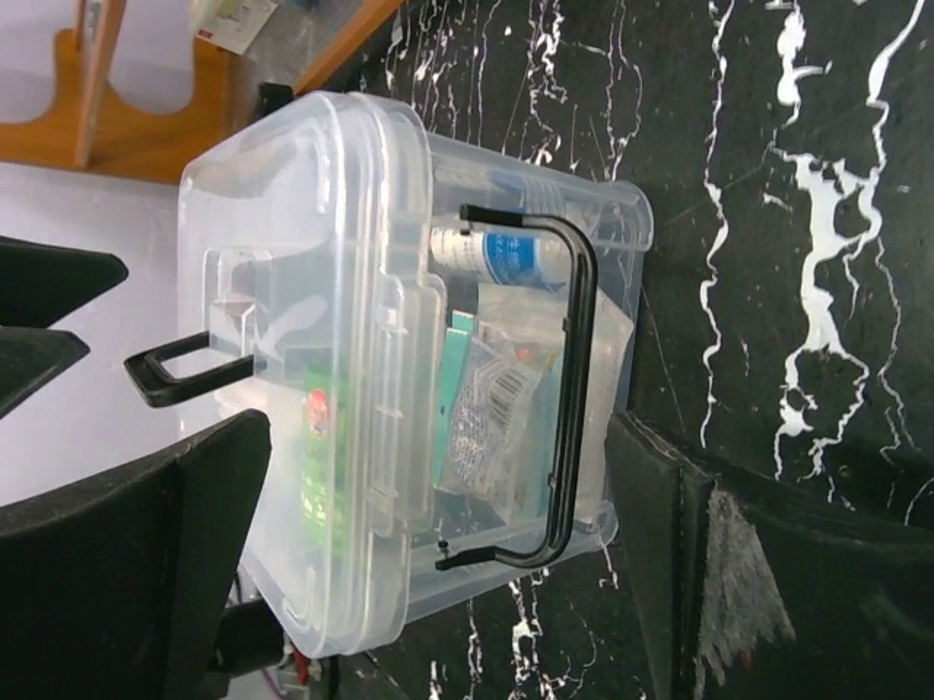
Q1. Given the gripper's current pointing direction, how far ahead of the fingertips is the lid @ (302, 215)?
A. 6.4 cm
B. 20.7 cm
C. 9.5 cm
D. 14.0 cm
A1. A

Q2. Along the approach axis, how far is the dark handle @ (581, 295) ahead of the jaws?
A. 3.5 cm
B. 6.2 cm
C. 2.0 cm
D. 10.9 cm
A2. A

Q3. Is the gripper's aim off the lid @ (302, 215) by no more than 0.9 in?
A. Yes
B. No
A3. B

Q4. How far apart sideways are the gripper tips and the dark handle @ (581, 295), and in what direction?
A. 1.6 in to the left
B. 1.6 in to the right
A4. B

